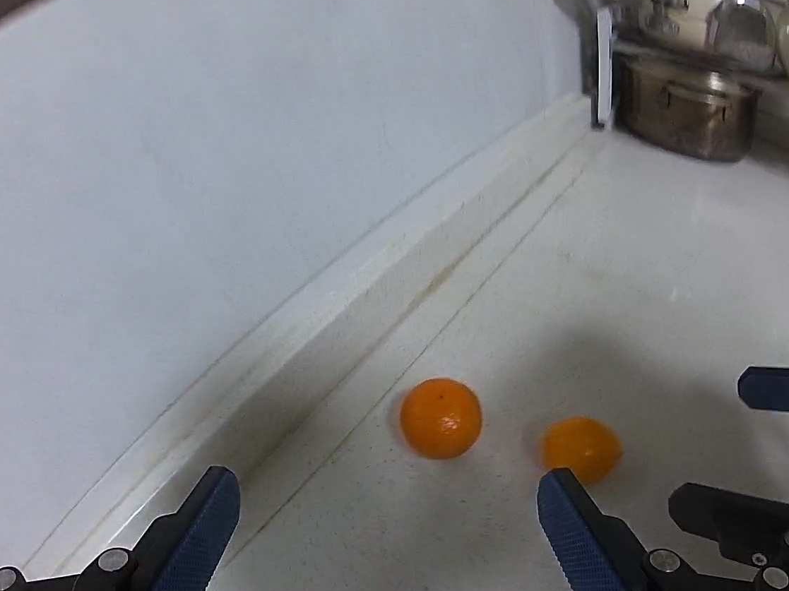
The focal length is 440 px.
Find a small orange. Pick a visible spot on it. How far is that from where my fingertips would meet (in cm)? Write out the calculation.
Where the fingertips would meet: at (387, 469), depth ≈ 13.1 cm
Small orange: at (442, 419), depth ≈ 19.6 cm
Ahead = object depth - fingertip depth = 19.6 - 13.1 = 6.5 cm
Right of the fingertips ≈ 2.5 cm
Down from the fingertips ≈ -0.6 cm
Distance = √(ahead² + right² + down²) = √(6.5² + 2.5² + (-0.6)²) = 7.0 cm
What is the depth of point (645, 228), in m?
0.309
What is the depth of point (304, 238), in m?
0.218
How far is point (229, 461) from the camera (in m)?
0.214
